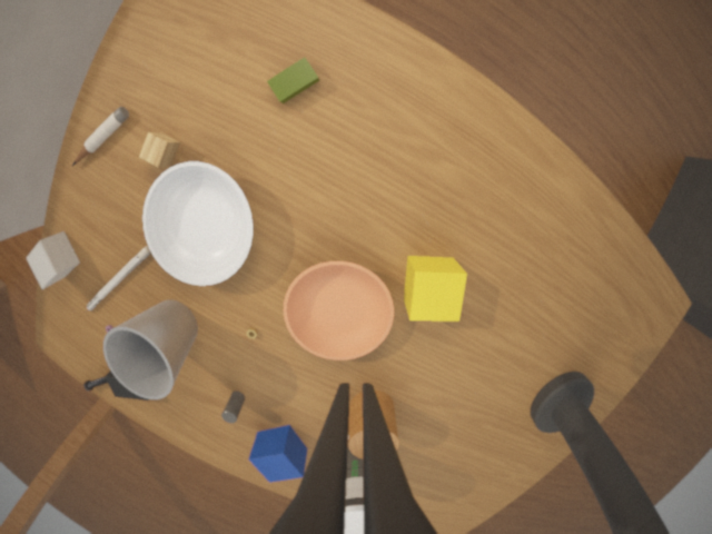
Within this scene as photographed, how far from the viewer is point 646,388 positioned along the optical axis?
53.19 inches

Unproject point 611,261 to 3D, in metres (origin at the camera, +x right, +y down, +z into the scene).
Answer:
(0.280, -0.005, 0.300)

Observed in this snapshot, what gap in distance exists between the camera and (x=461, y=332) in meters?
0.325

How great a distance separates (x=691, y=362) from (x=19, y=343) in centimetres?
412.5

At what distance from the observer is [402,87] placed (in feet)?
0.828

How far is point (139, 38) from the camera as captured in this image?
0.229m

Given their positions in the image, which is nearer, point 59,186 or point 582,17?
point 59,186

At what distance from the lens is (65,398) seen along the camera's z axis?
1.404m

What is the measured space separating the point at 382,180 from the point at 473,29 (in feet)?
3.190

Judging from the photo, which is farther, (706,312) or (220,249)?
(706,312)

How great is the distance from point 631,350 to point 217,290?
51.1 centimetres

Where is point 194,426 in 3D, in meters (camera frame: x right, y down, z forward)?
(-0.212, 0.209, 0.375)

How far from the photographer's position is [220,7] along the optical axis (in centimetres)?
22.5

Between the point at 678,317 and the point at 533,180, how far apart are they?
1.103 ft

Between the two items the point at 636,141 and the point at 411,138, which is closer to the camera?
the point at 411,138

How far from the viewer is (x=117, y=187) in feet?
0.910

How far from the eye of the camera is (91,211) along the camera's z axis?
285 millimetres

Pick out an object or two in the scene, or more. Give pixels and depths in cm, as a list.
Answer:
- cup [141, 357]: 28.7 cm
- block [293, 80]: 23.9 cm
- cylinder [233, 407]: 32.5 cm
- bowl [338, 310]: 31.3 cm
- cube [434, 288]: 26.4 cm
- nut [250, 335]: 32.4 cm
